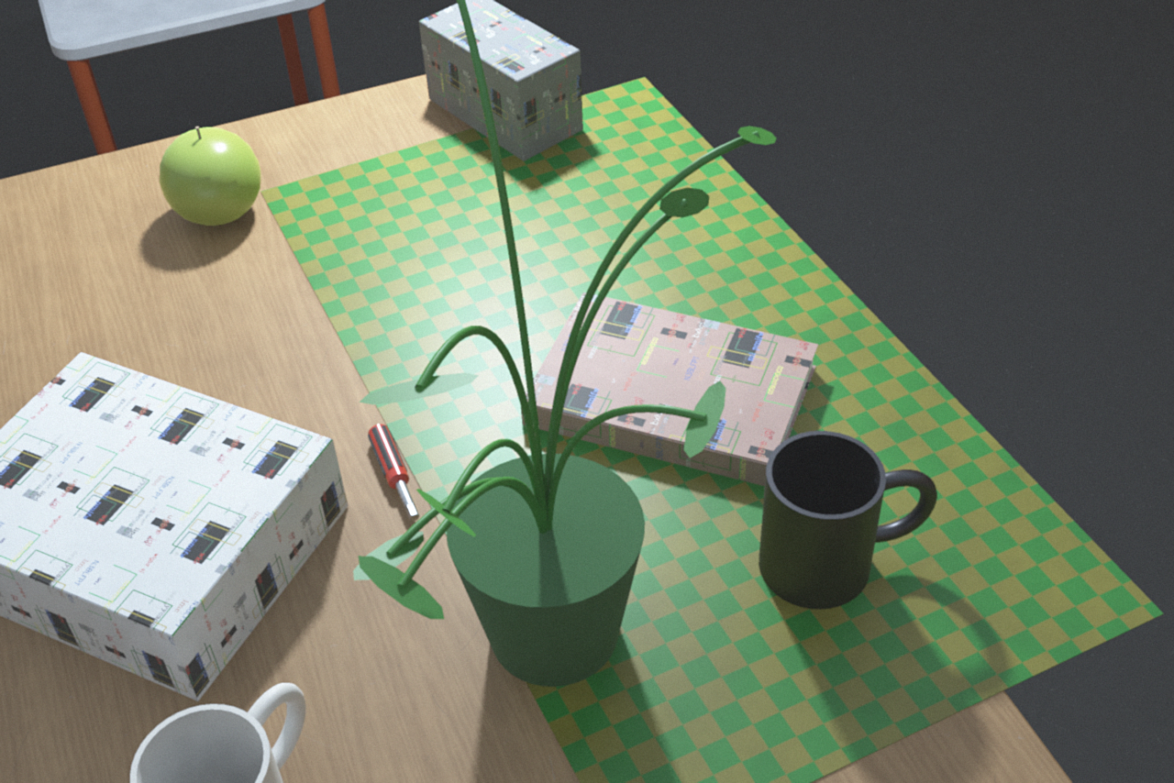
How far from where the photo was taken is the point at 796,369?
0.944 m

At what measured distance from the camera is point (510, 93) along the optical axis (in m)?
1.122

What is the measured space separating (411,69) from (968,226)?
1183 mm

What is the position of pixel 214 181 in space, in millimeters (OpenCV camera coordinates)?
(-280, -158, 1064)

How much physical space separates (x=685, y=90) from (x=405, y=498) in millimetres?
2088

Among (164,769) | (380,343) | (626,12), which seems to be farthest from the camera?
(626,12)

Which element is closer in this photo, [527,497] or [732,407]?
[527,497]

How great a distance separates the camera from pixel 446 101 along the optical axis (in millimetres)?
1207

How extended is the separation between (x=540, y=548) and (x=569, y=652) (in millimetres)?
63

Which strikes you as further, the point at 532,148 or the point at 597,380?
the point at 532,148

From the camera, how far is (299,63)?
2755mm

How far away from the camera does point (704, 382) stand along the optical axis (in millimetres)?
939

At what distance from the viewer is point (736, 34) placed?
2987mm

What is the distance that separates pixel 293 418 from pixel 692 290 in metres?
0.301

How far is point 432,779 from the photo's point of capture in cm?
76.1

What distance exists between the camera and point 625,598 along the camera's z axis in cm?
76.5

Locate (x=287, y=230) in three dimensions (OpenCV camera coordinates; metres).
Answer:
(-0.233, -0.125, 1.104)
